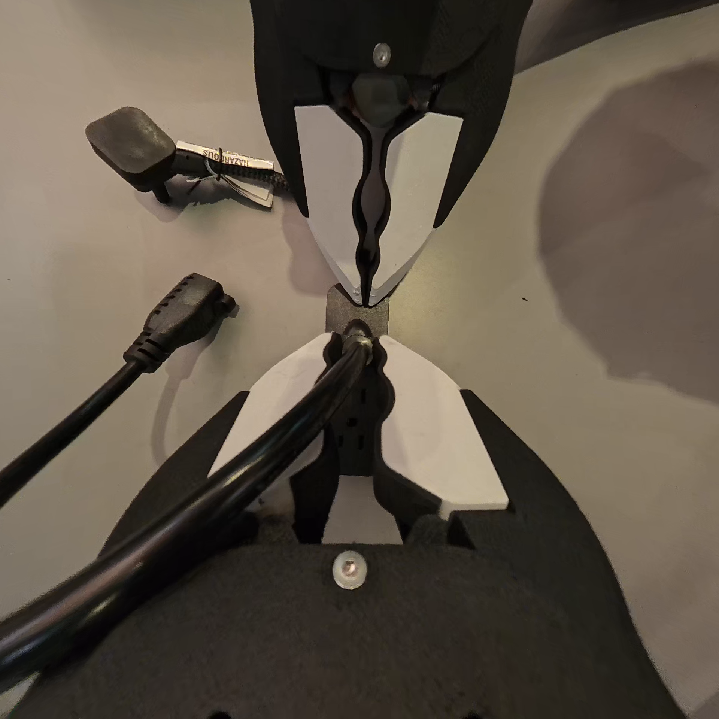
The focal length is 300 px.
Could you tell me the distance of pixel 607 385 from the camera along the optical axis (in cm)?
20.7

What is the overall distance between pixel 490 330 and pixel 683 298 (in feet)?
0.431

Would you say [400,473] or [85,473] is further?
[85,473]

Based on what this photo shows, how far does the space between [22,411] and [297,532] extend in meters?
0.208

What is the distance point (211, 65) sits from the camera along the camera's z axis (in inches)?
7.85

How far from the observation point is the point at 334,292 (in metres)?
0.195

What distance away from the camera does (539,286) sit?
205 mm

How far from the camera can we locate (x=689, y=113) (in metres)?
0.199

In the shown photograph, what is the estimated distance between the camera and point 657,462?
210 mm

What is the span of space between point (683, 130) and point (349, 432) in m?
0.294

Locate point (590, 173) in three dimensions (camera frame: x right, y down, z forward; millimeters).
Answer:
(154, -124, 201)

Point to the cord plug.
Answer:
(183, 315)

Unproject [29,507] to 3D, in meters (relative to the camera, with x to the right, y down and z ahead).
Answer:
(-0.232, 0.104, 0.212)

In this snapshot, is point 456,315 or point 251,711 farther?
point 456,315

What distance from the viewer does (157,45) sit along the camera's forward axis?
0.199m

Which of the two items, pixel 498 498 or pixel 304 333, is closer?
pixel 498 498

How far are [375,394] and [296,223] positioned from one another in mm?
127

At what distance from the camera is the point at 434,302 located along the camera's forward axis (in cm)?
20.6
